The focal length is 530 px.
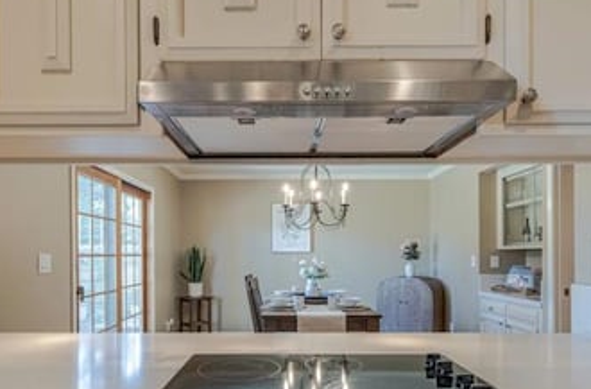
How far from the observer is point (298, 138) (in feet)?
4.60

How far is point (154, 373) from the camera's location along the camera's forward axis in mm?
1229

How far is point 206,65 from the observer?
1170 mm

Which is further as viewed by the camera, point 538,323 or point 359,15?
point 538,323

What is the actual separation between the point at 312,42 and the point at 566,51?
551 mm

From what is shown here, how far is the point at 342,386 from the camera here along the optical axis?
1.13m

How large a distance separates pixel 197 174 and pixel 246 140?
5.80 m

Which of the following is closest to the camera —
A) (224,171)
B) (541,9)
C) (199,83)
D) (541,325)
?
(199,83)

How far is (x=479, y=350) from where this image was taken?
5.12ft

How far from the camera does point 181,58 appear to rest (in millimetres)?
1207

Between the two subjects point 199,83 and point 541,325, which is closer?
point 199,83

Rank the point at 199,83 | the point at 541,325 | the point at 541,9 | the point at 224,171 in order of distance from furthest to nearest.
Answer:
the point at 224,171, the point at 541,325, the point at 541,9, the point at 199,83

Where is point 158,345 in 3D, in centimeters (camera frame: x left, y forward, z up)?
(44, 163, -48)

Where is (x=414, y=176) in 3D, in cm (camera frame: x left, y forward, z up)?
(-156, 724, 20)

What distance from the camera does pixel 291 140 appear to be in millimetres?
1420

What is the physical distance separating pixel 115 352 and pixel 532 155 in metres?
1.31

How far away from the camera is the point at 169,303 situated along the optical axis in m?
6.41

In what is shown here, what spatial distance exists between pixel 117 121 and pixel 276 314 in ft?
9.14

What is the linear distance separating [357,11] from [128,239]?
4.26 metres

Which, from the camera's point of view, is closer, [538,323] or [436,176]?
[538,323]

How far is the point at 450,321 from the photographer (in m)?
6.30

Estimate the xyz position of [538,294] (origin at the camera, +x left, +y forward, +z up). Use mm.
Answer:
(-2057, 4567, -869)

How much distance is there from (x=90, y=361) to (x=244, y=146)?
0.71 metres
